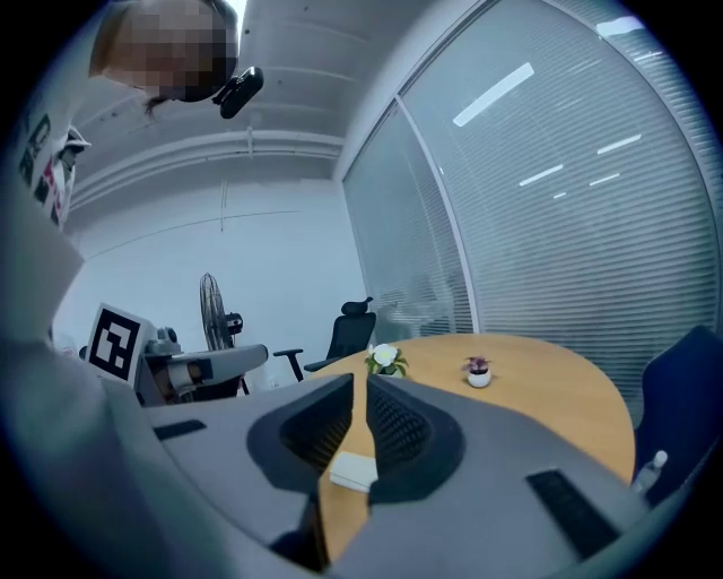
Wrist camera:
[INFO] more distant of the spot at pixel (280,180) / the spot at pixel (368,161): the spot at pixel (280,180)
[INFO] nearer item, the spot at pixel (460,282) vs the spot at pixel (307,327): the spot at pixel (460,282)
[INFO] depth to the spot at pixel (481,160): 0.6 m
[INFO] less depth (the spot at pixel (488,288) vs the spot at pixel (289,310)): the spot at pixel (488,288)
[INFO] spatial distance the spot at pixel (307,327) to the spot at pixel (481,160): 1.8 m
